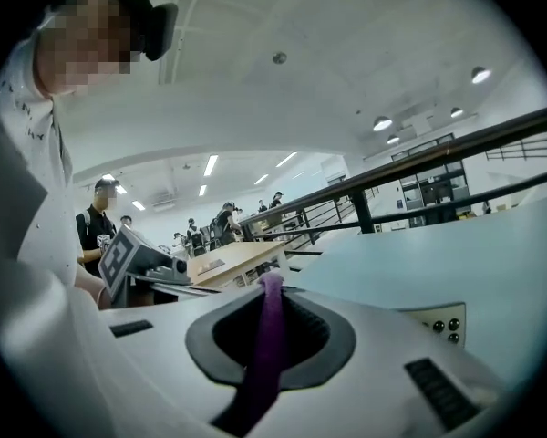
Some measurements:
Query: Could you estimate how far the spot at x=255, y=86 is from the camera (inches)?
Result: Looks like 79 in.
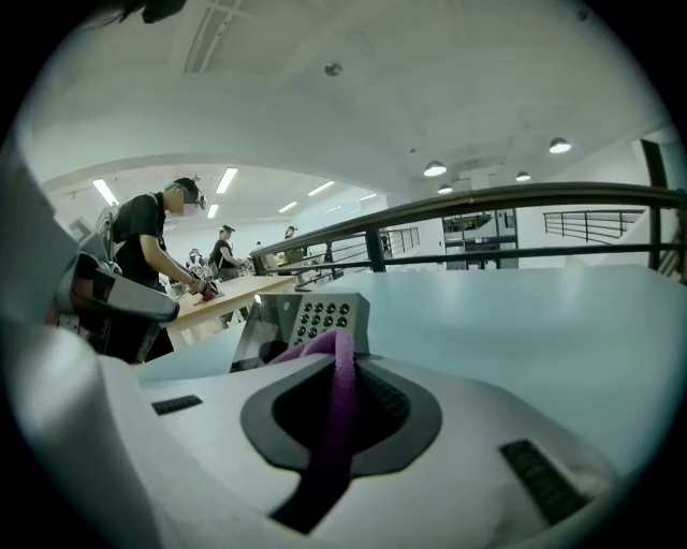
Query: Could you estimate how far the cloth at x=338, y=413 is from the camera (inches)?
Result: Looks like 3 in.
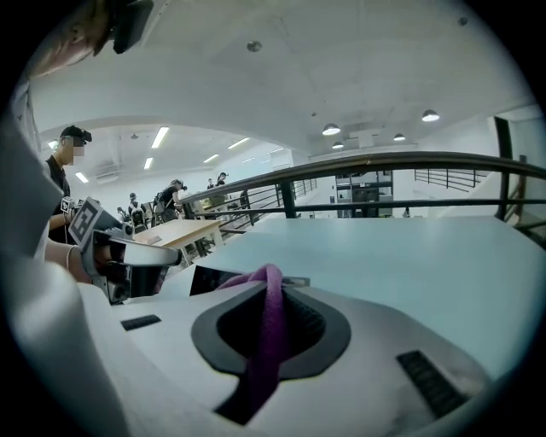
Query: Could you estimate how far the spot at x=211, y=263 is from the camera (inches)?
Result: Looks like 15 in.
